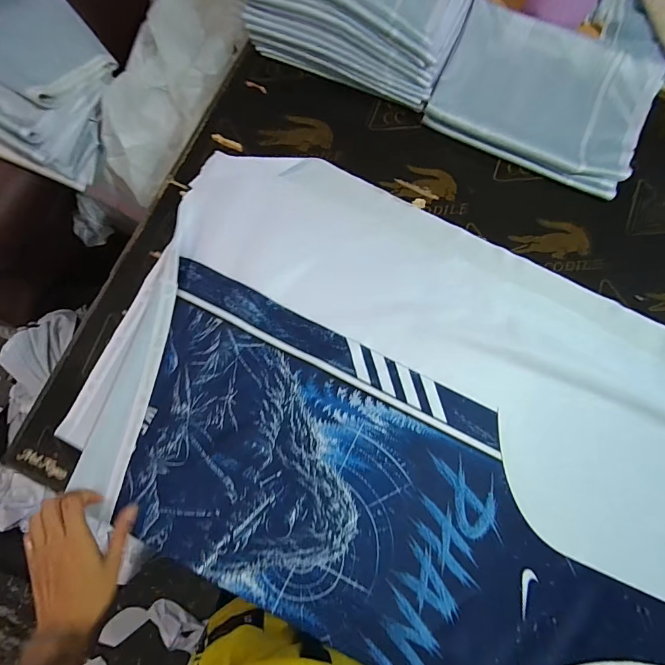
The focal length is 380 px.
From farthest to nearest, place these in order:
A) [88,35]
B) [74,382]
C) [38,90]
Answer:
1. [88,35]
2. [38,90]
3. [74,382]

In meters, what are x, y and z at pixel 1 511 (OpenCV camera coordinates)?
(-0.776, 0.421, 0.791)

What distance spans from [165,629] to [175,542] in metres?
0.949

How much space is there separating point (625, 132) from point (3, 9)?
3.205 feet

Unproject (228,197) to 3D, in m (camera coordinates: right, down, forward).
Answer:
(-0.151, -0.190, 0.535)

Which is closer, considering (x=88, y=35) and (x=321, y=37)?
(x=321, y=37)

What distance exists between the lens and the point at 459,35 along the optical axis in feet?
1.924

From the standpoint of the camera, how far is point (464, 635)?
44.8cm

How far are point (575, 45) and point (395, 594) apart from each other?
2.602 ft

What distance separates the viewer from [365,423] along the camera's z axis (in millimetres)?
495

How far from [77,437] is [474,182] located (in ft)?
2.154

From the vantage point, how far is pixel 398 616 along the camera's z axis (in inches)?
17.61

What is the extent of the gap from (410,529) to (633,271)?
1.531 feet

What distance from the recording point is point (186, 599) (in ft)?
3.586

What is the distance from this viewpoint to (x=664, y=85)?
610 mm

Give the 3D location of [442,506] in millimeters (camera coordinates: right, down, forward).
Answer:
(135, 221, 482)

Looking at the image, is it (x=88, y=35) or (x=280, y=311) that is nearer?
(x=280, y=311)

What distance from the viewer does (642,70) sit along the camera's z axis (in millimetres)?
597

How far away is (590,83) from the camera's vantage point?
1.965 ft

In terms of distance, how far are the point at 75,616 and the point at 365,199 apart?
23.97 inches

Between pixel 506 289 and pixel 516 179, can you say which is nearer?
pixel 506 289

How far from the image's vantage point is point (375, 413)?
19.64 inches

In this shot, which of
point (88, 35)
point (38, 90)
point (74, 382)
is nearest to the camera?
point (74, 382)
